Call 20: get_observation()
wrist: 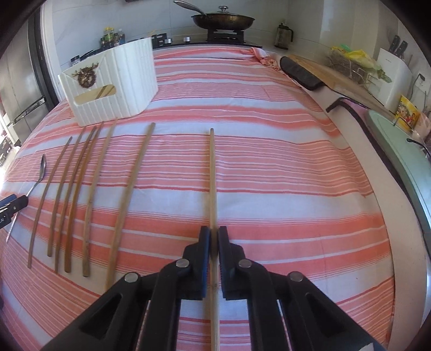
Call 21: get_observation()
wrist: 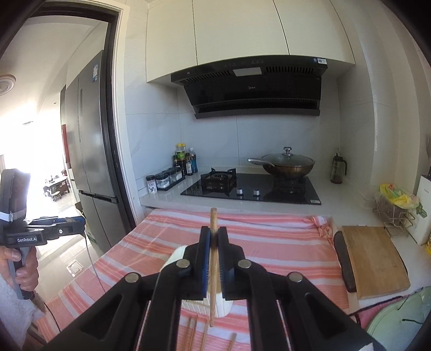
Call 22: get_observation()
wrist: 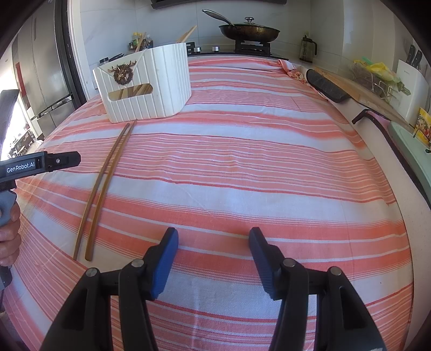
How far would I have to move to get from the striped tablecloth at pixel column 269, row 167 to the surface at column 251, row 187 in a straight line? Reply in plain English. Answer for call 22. The striped tablecloth at pixel column 269, row 167 and the surface at column 251, row 187 are 3.6 cm apart.
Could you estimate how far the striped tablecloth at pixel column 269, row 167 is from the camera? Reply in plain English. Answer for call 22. The distance from the camera to the striped tablecloth at pixel column 269, row 167 is 16.8 cm.
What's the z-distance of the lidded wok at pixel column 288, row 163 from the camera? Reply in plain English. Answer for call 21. The camera sees the lidded wok at pixel column 288, row 163 at a depth of 75.6 cm.
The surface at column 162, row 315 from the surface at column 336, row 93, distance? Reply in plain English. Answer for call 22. The distance of the surface at column 162, row 315 from the surface at column 336, row 93 is about 45.4 cm.
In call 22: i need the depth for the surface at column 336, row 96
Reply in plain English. The distance between the lens and the surface at column 336, row 96 is 24.5 cm.
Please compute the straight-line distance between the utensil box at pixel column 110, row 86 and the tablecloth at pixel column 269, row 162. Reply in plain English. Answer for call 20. Measured in 3D, the distance from the utensil box at pixel column 110, row 86 to the tablecloth at pixel column 269, row 162 is 25.3 cm.
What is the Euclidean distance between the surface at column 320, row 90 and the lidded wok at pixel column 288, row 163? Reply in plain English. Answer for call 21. Taking depth into account, the surface at column 320, row 90 and the lidded wok at pixel column 288, row 163 are 53.4 cm apart.
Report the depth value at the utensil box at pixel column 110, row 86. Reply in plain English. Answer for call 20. Judging by eye, the utensil box at pixel column 110, row 86 is 18.4 cm from the camera.
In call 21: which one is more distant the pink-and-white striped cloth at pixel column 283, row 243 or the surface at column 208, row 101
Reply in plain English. Depth comparison of the pink-and-white striped cloth at pixel column 283, row 243 and the surface at column 208, row 101: the farther is the surface at column 208, row 101.
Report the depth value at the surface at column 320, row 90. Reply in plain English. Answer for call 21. The estimated depth of the surface at column 320, row 90 from the camera is 70.8 cm.
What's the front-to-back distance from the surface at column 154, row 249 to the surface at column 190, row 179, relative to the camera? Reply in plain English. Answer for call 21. The depth of the surface at column 190, row 179 minus the depth of the surface at column 154, row 249 comes out to 60.8 cm.
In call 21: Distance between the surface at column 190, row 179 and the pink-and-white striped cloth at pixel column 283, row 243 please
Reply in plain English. The straight-line distance between the surface at column 190, row 179 and the pink-and-white striped cloth at pixel column 283, row 243 is 80.8 cm.
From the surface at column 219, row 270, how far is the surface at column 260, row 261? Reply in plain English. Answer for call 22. The direct distance between the surface at column 219, row 270 and the surface at column 260, row 261 works out to 3.6 cm.
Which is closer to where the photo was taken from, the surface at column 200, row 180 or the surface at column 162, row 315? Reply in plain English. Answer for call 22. Depth-wise, of the surface at column 200, row 180 and the surface at column 162, row 315, the nearer is the surface at column 162, row 315.
